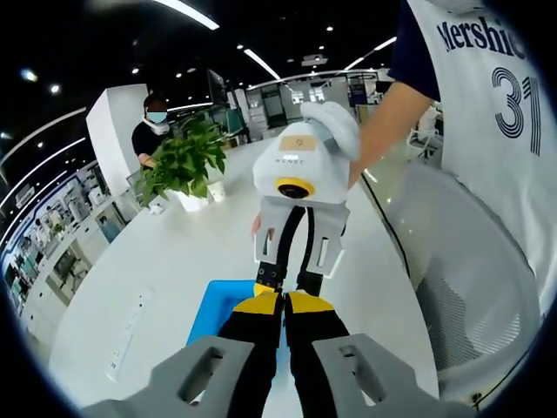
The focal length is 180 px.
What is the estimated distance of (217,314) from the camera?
0.274 m

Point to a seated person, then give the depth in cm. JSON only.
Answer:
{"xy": [154, 130], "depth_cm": 109.7}

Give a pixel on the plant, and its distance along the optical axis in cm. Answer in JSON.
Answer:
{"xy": [183, 165], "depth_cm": 50.4}

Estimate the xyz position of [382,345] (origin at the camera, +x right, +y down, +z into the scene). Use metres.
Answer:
(0.143, 0.191, 0.176)

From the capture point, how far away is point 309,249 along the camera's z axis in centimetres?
16.0

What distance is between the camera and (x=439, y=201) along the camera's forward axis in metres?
0.252

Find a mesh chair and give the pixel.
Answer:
[471,305]

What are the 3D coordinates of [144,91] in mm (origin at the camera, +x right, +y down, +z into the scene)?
(-2537, -2219, 2147)

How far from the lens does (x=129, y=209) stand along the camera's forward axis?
2.206 metres

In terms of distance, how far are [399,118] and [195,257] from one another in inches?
20.40

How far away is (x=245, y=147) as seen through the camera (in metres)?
1.576

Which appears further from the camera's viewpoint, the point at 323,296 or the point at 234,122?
the point at 234,122

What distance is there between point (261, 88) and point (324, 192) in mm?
5892

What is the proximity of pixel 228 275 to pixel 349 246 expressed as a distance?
26.3cm

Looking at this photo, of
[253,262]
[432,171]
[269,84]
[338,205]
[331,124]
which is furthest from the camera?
[269,84]

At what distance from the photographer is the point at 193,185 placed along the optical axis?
576mm

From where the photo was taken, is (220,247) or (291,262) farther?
(220,247)

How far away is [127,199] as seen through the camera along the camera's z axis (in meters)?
2.108

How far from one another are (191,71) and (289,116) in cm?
322.2

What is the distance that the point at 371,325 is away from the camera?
0.688 feet
